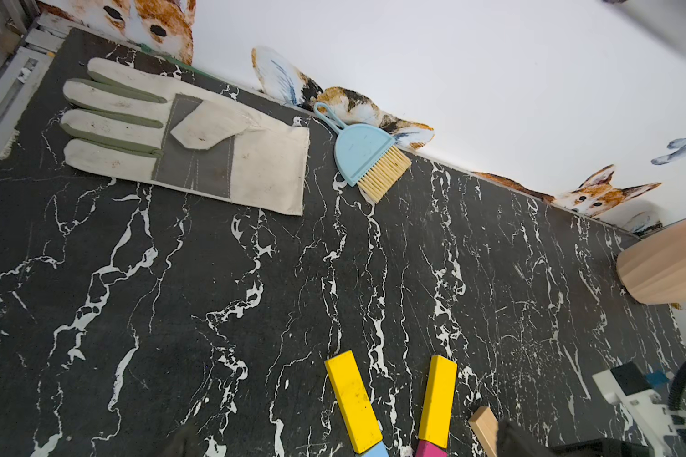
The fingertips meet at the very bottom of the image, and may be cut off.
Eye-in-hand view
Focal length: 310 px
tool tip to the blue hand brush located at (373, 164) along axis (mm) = 393
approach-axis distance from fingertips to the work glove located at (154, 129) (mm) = 299
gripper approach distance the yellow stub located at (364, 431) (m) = 0.14
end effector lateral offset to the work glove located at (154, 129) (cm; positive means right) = -21
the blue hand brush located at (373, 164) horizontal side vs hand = right
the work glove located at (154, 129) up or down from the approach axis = up
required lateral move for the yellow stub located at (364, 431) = right
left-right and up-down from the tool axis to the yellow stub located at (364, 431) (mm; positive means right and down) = 14, 188
